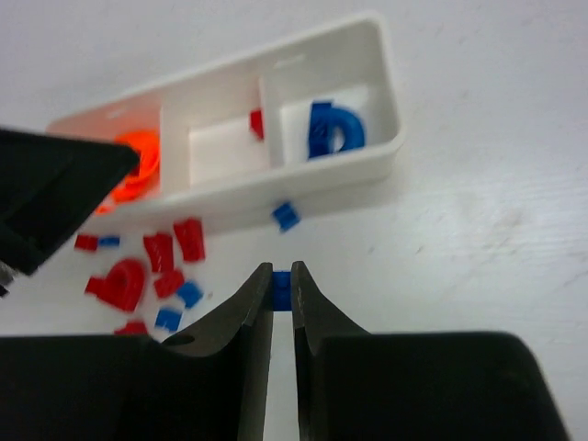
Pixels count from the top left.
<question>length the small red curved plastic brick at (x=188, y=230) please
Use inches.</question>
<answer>1.3 inches.</answer>
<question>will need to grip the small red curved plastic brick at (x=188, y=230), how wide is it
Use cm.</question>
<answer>1.9 centimetres.</answer>
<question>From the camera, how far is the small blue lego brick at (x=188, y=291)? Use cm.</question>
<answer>28.3 centimetres.</answer>
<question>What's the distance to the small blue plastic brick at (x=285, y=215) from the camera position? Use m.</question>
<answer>0.274 metres.</answer>
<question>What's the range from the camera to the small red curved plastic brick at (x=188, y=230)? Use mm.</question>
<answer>286 millimetres.</answer>
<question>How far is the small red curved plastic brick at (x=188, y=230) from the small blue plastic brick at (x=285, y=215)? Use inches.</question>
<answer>3.1 inches.</answer>
